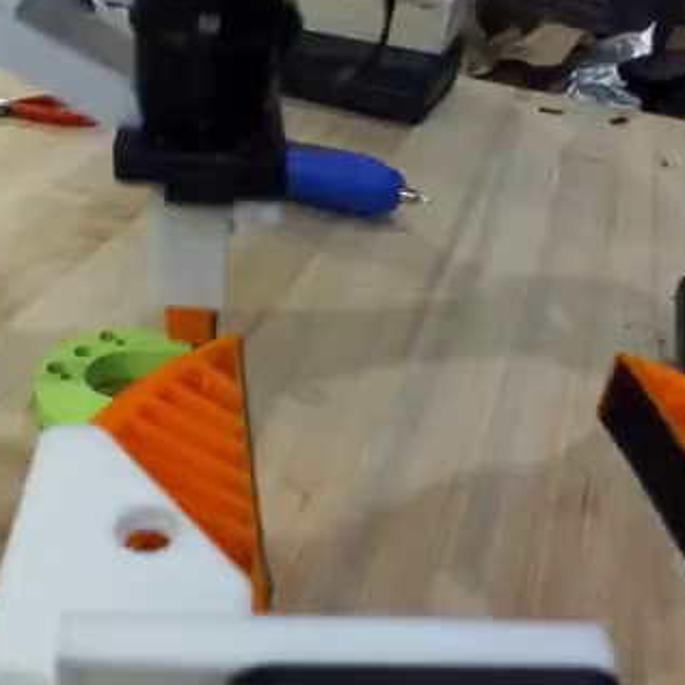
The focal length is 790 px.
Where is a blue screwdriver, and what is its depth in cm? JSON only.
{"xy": [344, 182], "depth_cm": 59.5}
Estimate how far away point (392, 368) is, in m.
0.467
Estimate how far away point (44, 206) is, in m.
0.600
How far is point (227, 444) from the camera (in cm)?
16.2
